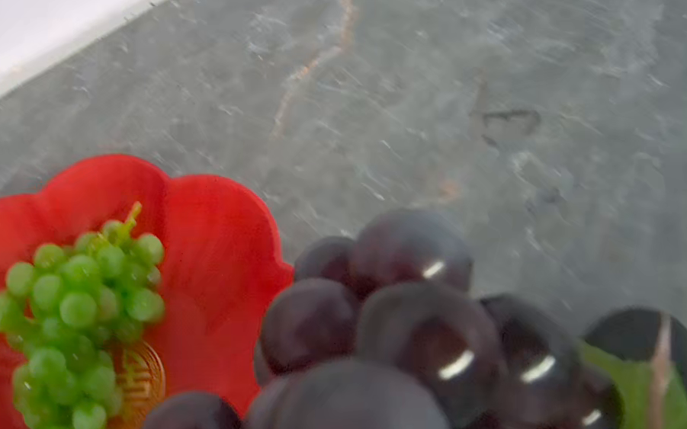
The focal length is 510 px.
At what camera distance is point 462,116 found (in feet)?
1.43

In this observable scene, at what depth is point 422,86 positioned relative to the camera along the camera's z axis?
0.45 meters

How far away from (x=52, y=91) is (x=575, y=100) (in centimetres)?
41.9

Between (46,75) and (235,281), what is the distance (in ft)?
0.88

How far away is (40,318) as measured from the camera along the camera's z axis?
9.97 inches

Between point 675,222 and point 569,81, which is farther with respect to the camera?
point 569,81

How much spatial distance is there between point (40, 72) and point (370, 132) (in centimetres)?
29.1

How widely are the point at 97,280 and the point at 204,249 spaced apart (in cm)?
7.3

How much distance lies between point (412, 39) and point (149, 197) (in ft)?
0.89

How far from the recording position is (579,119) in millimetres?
444

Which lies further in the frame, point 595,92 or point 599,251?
point 595,92

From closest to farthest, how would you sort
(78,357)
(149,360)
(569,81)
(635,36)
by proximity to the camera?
(78,357) < (149,360) < (569,81) < (635,36)

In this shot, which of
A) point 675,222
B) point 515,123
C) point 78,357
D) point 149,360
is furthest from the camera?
point 515,123

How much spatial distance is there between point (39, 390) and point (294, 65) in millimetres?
312

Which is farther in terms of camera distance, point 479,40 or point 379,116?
point 479,40

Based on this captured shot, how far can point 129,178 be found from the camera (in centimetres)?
31.3

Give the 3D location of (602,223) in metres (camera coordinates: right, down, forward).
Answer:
(0.160, 0.006, 0.398)

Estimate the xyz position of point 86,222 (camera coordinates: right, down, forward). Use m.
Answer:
(-0.171, 0.005, 0.313)

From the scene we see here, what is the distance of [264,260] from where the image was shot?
30.0cm

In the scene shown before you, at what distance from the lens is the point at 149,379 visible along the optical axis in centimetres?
29.2

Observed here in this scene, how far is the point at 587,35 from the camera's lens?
19.48 inches

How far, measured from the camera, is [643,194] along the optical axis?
414 millimetres

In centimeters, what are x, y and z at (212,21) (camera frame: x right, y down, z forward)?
(-12.2, -16.7, 46.4)
